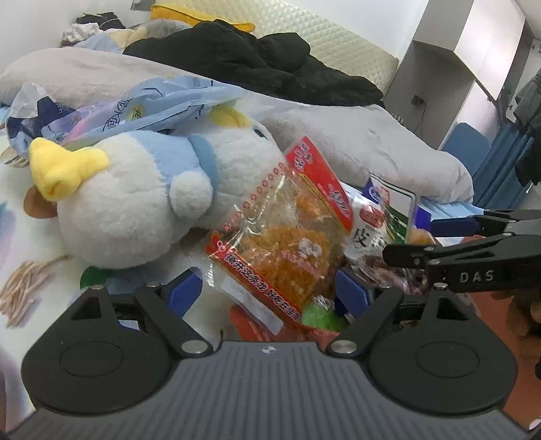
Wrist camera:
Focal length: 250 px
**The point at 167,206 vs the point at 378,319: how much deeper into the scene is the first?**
0.071 m.

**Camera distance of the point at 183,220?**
0.158 m.

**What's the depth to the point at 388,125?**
0.676 m.

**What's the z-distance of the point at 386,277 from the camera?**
0.198 m.

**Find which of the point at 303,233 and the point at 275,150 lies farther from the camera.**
The point at 275,150.

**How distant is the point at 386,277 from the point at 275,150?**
0.153 m.

